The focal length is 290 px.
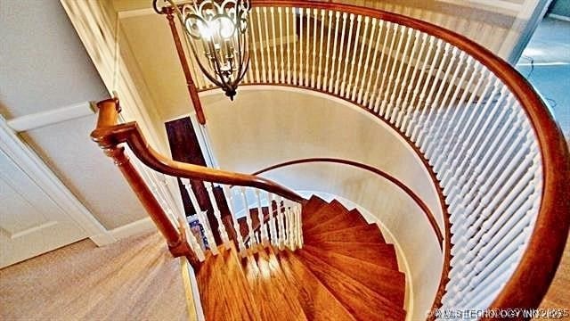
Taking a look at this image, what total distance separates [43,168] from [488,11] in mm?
3696

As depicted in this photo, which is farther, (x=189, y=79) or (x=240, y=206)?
(x=240, y=206)

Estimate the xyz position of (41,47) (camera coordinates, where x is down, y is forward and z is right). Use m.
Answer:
(-0.55, 1.39, -1.18)

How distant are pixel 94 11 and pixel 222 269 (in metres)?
1.86

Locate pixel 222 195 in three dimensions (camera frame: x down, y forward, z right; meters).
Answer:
(0.48, 3.88, -0.85)

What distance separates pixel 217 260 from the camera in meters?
1.71

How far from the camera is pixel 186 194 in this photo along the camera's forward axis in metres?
3.50

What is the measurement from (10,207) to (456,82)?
3858 mm

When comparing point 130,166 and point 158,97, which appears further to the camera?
point 158,97

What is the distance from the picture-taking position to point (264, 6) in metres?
3.04

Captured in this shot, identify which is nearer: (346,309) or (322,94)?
(346,309)

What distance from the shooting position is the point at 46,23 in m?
1.35

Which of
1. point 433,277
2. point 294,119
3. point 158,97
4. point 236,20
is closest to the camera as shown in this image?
point 236,20

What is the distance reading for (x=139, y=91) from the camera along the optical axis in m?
2.62

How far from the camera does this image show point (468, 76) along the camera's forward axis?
2.94 meters

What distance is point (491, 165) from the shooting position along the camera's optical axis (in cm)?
177

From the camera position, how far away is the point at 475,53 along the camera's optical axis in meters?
1.83

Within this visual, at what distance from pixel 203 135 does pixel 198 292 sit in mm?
2416

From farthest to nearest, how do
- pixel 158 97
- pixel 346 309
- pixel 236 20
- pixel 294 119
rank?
pixel 294 119 → pixel 158 97 → pixel 346 309 → pixel 236 20

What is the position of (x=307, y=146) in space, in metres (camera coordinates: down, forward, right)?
(-0.21, 4.26, 0.34)

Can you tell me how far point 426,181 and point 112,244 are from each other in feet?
8.68

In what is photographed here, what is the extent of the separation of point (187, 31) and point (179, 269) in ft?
4.39

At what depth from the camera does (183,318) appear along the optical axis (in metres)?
1.52
